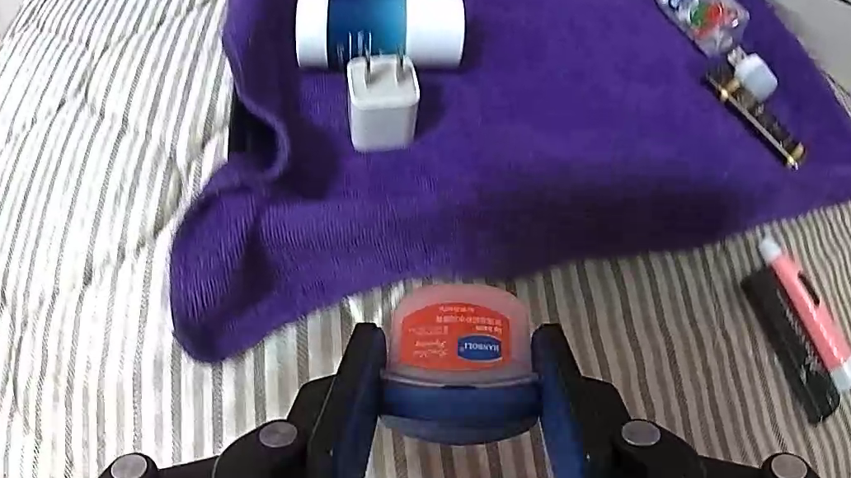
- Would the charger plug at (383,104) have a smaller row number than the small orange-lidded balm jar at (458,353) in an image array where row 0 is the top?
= yes
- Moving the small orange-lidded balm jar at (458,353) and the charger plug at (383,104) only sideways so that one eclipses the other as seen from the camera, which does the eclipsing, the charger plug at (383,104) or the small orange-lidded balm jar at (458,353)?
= the small orange-lidded balm jar
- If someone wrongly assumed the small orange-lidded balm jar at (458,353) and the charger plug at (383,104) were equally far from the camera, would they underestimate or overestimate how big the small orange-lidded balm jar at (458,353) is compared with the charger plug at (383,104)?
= overestimate
